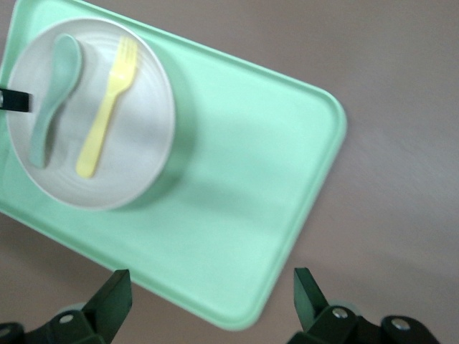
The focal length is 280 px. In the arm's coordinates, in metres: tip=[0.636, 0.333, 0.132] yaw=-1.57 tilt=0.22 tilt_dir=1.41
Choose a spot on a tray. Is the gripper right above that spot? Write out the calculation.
Tray: at (251, 208)
Where the gripper would land: (246, 220)
Error right in the picture ≈ 0.006 m
Error up in the picture ≈ 0.013 m
Picture right, in the arm's axes = (cos(yaw), sin(yaw)) = (cos(-1.57), sin(-1.57)) = (0.001, -1.000)
Picture up, in the arm's axes = (-sin(yaw), cos(yaw)) = (1.000, 0.001)
Move = error right × picture right + error up × picture up = 0.006 × (0.001, -1.000) + 0.013 × (1.000, 0.001) = (0.013, -0.006) m
New position = tip + move = (0.636, 0.333) + (0.013, -0.006) = (0.649, 0.327) m
Length of the move = √(0.013² + (-0.006)²) = 0.014 m
Lined up (within 0.02 m)? 0.014 < 0.02, so yes
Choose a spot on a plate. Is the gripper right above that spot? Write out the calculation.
Plate: at (136, 143)
Where the gripper would land: (246, 220)
Error right in the picture ≈ -0.116 m
Error up in the picture ≈ 0.081 m
Picture right, in the arm's axes = (cos(yaw), sin(yaw)) = (cos(-1.57), sin(-1.57)) = (0.001, -1.000)
Picture up, in the arm's axes = (-sin(yaw), cos(yaw)) = (1.000, 0.001)
Move = error right × picture right + error up × picture up = -0.116 × (0.001, -1.000) + 0.081 × (1.000, 0.001) = (0.081, 0.116) m
New position = tip + move = (0.636, 0.333) + (0.081, 0.116) = (0.717, 0.449) m
Length of the move = √(0.081² + 0.116²) = 0.141 m
Lined up (within 0.02 m)? 0.141 ≥ 0.02, so no
